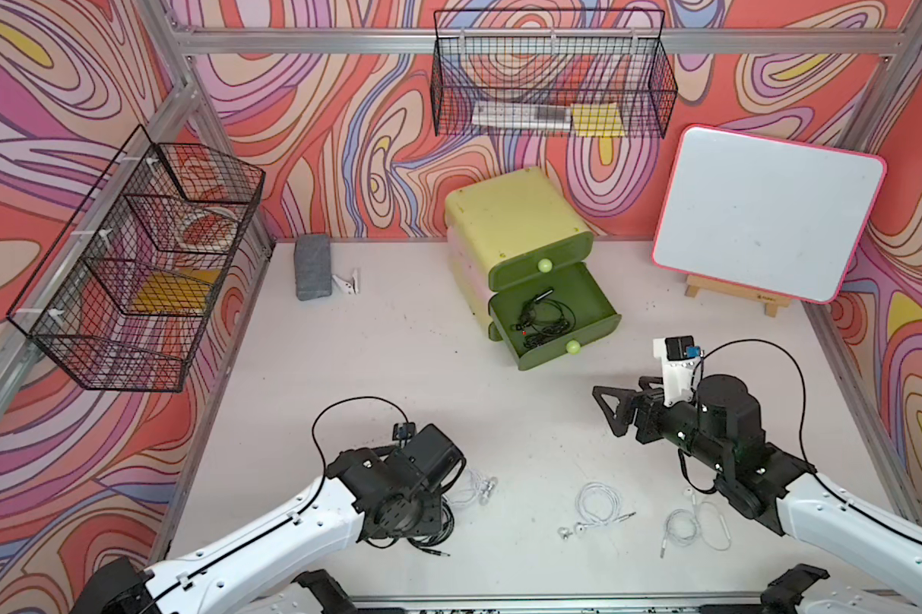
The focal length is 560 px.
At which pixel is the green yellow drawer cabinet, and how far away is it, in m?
(517, 248), 0.907 m
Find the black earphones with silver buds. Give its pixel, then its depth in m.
(537, 332), 0.960 m
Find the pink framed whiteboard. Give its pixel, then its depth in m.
(765, 213), 1.032 m
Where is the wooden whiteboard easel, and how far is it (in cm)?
(771, 304), 107.4 cm
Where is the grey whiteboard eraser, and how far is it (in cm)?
(313, 255), 116.2 cm
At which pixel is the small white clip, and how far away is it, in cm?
(350, 286), 111.3 cm
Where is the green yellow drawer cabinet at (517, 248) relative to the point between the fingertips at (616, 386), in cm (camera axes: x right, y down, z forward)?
-14.8, -21.2, 7.0
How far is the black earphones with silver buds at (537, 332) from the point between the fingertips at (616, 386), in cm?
18.2
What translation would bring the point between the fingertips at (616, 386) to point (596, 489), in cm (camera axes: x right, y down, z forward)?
-2.5, 16.9, 3.9
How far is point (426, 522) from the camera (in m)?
0.727
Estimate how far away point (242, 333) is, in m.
1.103
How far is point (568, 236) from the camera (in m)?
0.925
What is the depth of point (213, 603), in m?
0.439
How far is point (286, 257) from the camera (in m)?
1.206
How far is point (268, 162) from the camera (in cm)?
110.6
